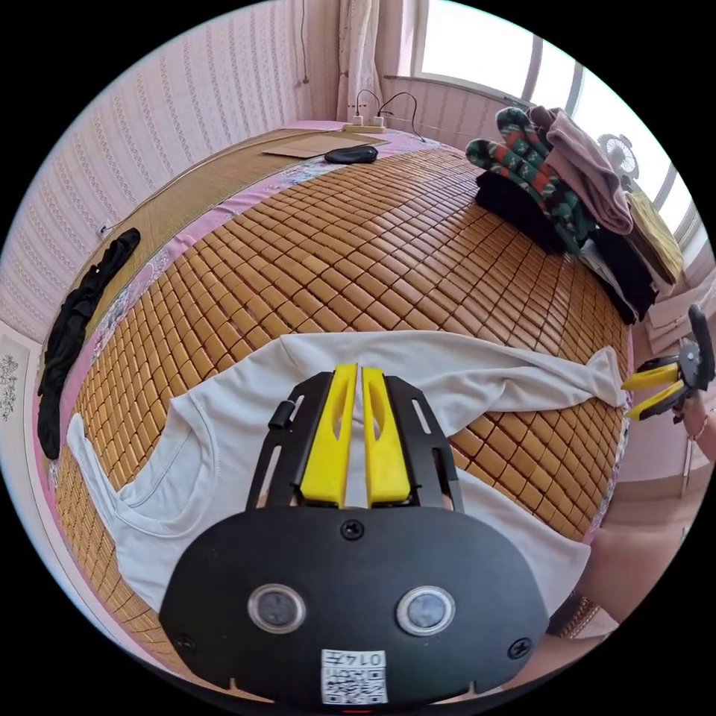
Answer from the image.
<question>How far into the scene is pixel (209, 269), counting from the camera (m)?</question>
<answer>0.270 m</answer>
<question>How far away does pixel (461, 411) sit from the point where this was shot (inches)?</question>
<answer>8.0 in</answer>
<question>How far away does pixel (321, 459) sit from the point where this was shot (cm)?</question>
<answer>7.0 cm</answer>
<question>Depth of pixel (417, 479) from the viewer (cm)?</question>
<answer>6.3 cm</answer>
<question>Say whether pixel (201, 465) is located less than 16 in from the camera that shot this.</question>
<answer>Yes</answer>
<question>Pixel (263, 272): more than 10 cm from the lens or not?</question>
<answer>Yes</answer>
